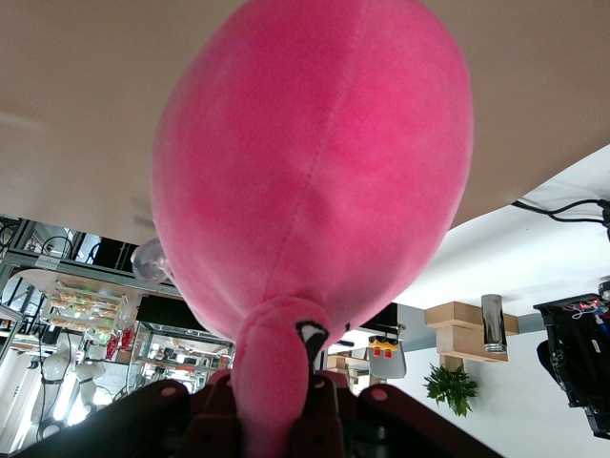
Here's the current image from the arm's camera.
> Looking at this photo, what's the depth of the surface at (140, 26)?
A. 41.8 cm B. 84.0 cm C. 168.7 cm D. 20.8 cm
A
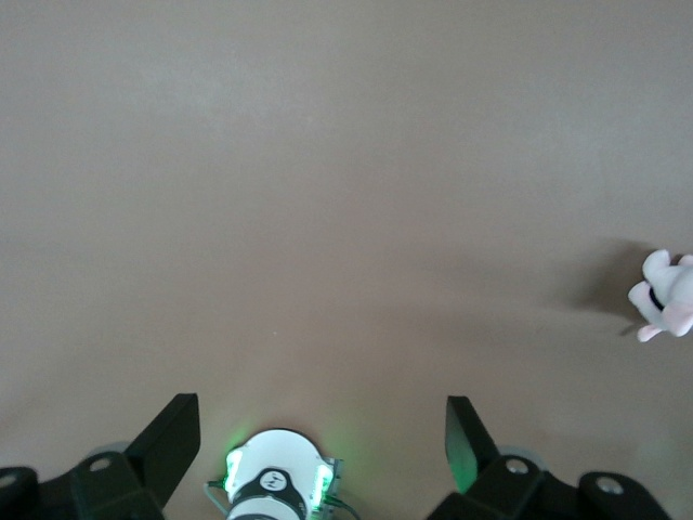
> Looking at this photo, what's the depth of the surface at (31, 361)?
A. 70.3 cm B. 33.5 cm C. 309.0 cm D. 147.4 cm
A
